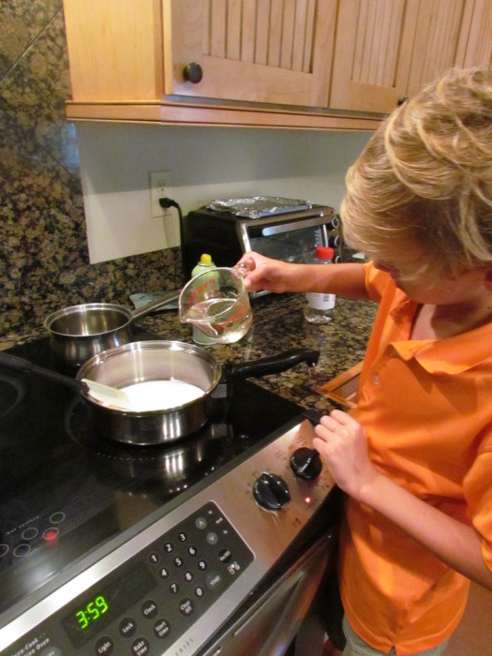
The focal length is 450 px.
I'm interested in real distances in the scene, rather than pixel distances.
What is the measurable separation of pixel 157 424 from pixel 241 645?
29 centimetres

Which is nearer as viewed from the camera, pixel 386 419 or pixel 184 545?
pixel 184 545

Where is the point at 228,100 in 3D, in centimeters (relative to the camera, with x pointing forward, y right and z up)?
(76, -3, 39)

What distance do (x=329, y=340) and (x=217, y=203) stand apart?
0.48m

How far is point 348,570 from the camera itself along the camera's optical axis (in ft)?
2.26

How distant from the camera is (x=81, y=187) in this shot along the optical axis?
0.98 meters

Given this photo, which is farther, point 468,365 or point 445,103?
point 468,365

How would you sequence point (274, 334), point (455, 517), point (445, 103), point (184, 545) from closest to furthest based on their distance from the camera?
point (445, 103)
point (184, 545)
point (455, 517)
point (274, 334)

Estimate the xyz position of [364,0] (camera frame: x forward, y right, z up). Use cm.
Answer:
(91, 24, 67)

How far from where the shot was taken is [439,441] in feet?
1.81

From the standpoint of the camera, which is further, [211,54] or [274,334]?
[274,334]

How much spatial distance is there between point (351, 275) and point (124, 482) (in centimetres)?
57

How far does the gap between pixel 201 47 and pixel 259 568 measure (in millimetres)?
726

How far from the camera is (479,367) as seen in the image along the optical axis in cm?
51

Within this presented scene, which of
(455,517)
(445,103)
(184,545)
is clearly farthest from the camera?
(455,517)

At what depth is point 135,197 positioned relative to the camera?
1098mm

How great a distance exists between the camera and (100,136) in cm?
99

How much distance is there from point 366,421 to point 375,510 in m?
0.12

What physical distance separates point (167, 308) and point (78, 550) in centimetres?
69

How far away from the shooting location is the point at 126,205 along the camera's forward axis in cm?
109

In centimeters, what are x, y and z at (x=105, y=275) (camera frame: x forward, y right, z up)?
(109, -34, 13)

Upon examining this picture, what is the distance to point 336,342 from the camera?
1005 mm

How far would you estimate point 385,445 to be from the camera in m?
0.62
